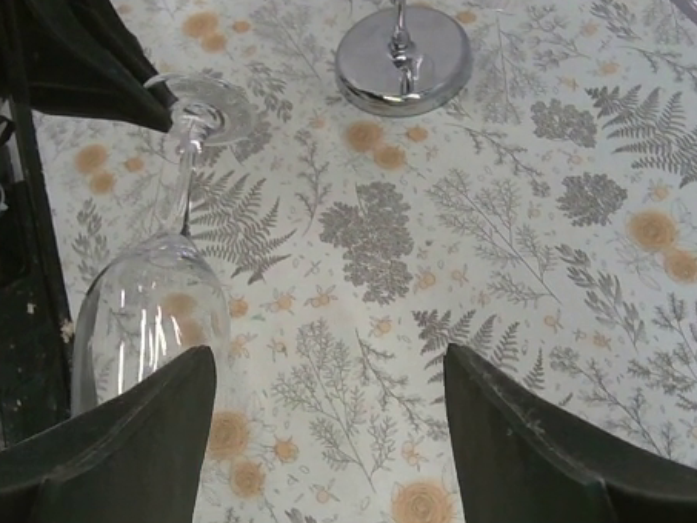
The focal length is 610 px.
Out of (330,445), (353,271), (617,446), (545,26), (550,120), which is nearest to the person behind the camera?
(617,446)

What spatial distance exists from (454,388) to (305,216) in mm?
466

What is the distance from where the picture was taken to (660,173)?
565 millimetres

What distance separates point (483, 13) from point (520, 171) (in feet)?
0.726

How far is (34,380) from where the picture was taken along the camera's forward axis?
0.549 metres

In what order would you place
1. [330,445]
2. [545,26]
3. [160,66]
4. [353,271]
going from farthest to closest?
[160,66] → [545,26] → [353,271] → [330,445]

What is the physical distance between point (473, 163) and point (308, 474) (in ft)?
1.079

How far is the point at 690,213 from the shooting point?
0.542 metres

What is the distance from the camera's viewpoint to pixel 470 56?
64.3cm

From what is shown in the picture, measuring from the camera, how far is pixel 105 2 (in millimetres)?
326

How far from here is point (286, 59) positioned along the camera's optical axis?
698 mm

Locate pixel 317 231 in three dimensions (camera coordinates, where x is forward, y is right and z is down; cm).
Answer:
(58.3, -3.0, -2.8)

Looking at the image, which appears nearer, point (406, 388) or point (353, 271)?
point (406, 388)

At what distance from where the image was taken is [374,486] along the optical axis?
46.5cm

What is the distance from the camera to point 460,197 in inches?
22.83

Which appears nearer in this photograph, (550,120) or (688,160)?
(688,160)

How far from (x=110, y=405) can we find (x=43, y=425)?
499mm

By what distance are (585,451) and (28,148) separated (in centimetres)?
74.2

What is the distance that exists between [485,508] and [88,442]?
0.069 meters

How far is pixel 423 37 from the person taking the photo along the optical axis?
653mm

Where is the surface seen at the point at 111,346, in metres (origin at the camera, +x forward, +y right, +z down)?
(0.291, -0.116, 0.042)

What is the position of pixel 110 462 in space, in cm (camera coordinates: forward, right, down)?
(7.9, -3.2, 2.7)

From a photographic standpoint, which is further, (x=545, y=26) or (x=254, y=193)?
(x=545, y=26)
